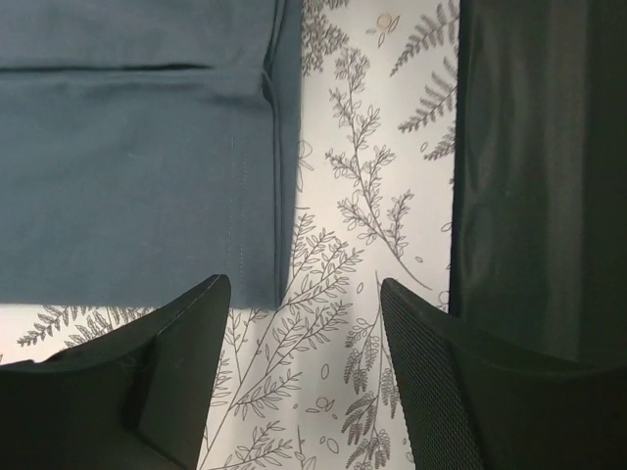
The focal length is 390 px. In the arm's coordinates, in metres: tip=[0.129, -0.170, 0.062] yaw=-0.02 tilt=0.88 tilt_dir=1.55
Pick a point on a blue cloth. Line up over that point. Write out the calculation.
Blue cloth: at (149, 151)
Going straight down, the gripper lands at: (303, 274)
Error right in the image ≈ -0.080 m
Error up in the image ≈ 0.063 m
Image right, in the arm's axes = (cos(yaw), sin(yaw)) = (cos(-0.02), sin(-0.02)) = (1.000, -0.020)
Image up, in the arm's axes = (-sin(yaw), cos(yaw)) = (0.020, 1.000)
Move = error right × image right + error up × image up = -0.080 × (1.000, -0.020) + 0.063 × (0.020, 1.000) = (-0.079, 0.065) m
New position = tip + move = (0.129, -0.170) + (-0.079, 0.065) = (0.050, -0.105) m
Distance to move = √((-0.079)² + 0.065²) = 0.102 m
Already lined up (within 0.02 m)? 0.102 ≥ 0.02, so no
